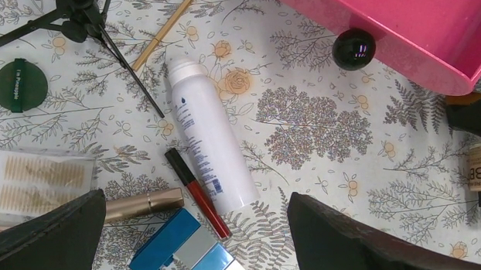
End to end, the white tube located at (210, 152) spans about 0.15 m.
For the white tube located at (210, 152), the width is 0.04 m.
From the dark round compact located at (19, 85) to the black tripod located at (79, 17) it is 0.10 m.
